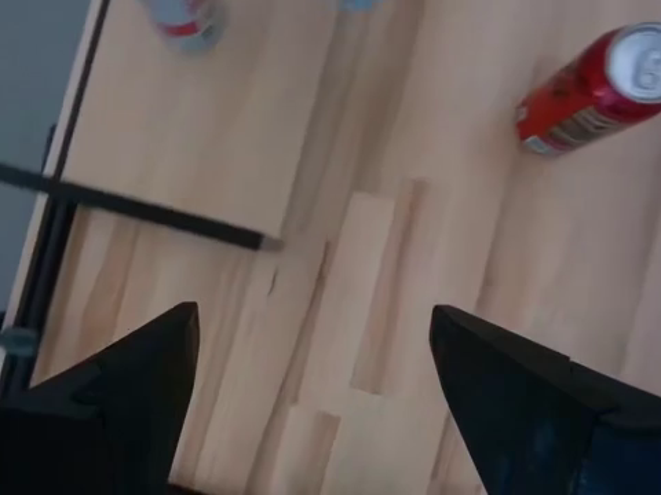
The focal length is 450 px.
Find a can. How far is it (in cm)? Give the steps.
Location: (628, 76)
Opposite edges: (585, 51), (623, 126)
Size in the image = √((623 - 585)² + (126 - 51)²) = 84 px
Actual size ≈ 5.8 cm
Distance from the camera = focal length × actual size / size in the image = 450 × 5.8 / 84 = 31.1 cm
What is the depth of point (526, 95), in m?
0.395
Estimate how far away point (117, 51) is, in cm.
38.2
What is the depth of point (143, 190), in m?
0.378
